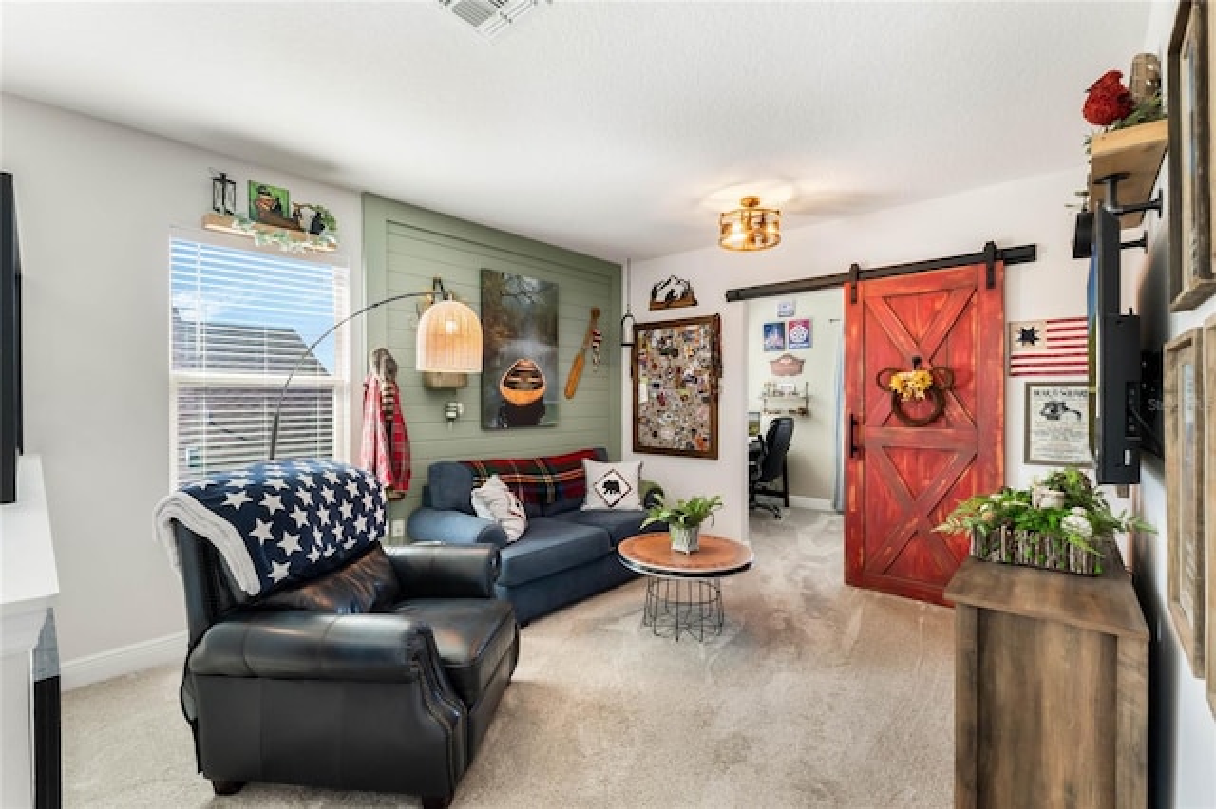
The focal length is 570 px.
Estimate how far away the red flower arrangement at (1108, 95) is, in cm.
143.4
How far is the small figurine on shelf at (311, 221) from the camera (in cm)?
330.8
